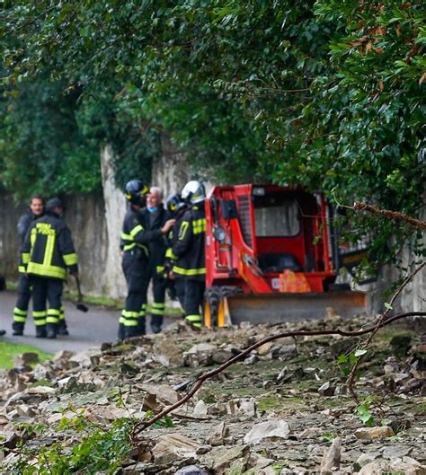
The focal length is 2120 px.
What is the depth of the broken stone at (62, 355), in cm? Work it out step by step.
Edge pixels: (53, 356), (74, 353)
Physical size ~ 24.1 cm
Apparent size = sqrt((74 - 53)**2 + (356 - 353)**2) = 21 px
Depth = focal length * physical size / apparent size = 2120 * 24.1 / 21 = 2433.0 cm
